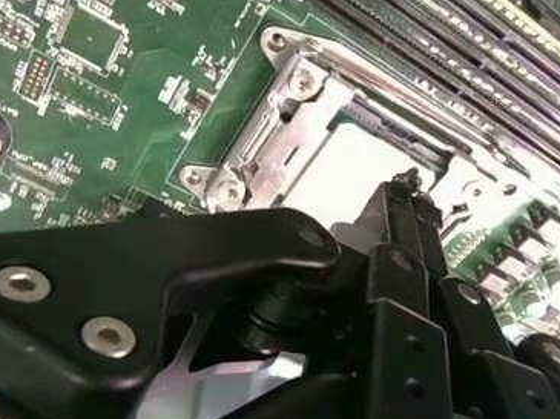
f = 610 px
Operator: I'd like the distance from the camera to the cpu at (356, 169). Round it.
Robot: 8 inches.
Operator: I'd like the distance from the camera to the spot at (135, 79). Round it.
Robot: 8 inches.
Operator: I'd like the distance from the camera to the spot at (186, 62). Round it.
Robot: 7 inches.
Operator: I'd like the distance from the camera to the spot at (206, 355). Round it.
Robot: 4 inches.
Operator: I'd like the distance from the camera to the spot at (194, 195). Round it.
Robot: 9 inches.
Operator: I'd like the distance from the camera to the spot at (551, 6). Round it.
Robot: 7 inches.
